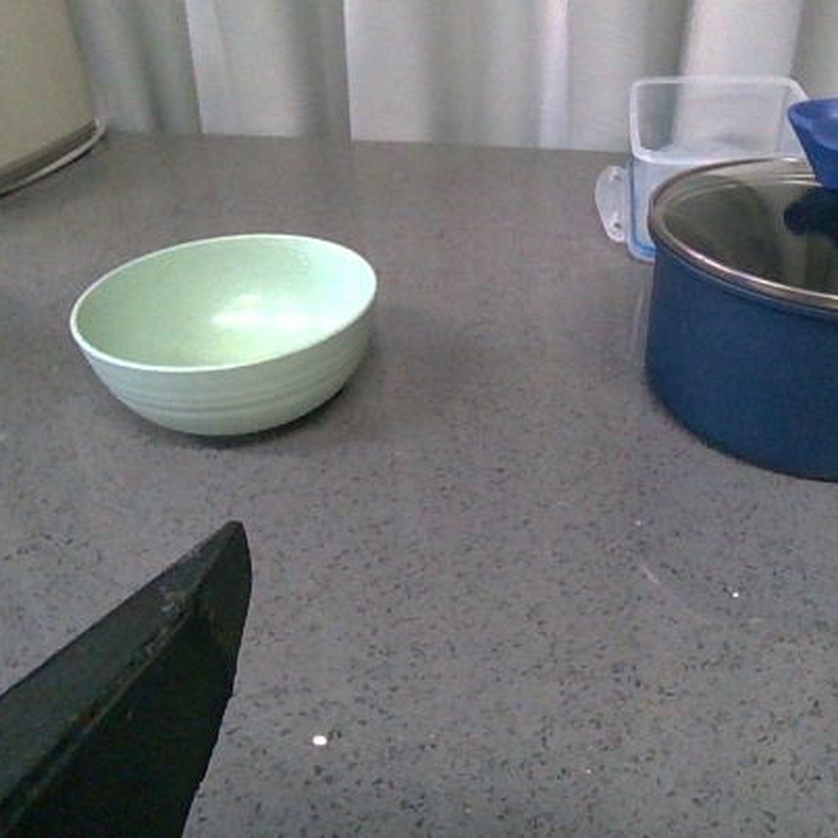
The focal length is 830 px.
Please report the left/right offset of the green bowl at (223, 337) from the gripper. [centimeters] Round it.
left: 16 centimeters
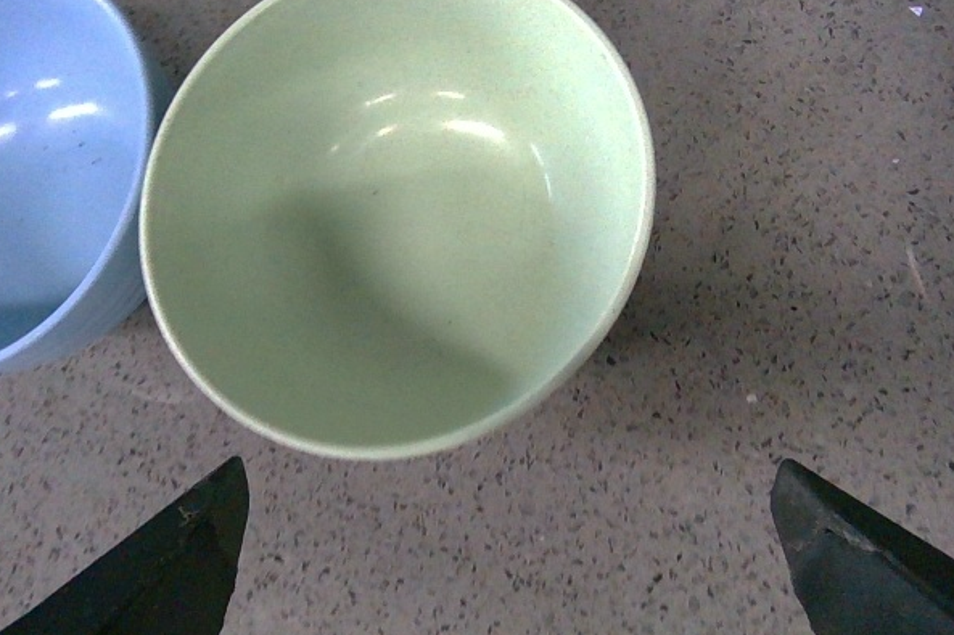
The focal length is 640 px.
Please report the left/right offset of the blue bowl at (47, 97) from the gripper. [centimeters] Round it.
left: 16 centimeters
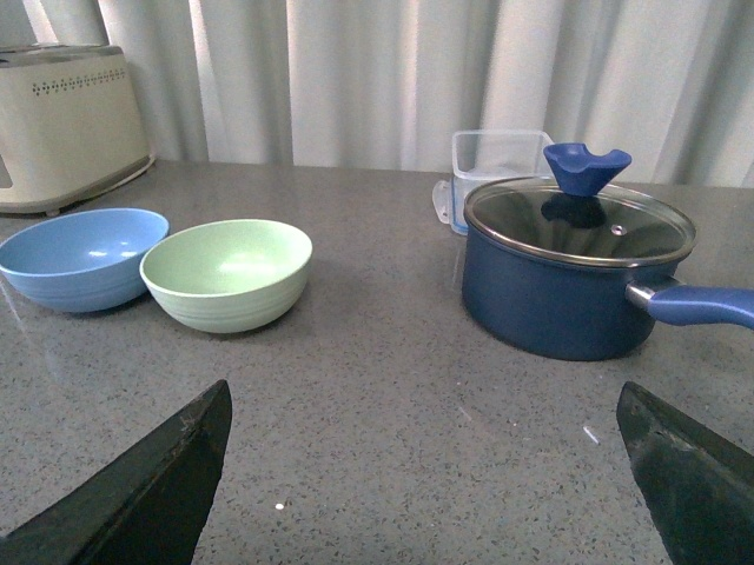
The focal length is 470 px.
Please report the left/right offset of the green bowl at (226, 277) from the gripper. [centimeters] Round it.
left: 15 centimeters
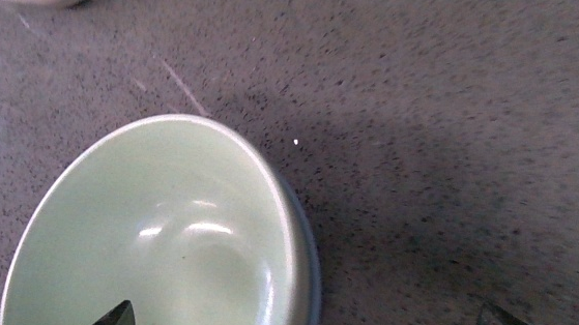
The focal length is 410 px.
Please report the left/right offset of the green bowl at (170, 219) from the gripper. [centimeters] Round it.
left: 6 centimeters
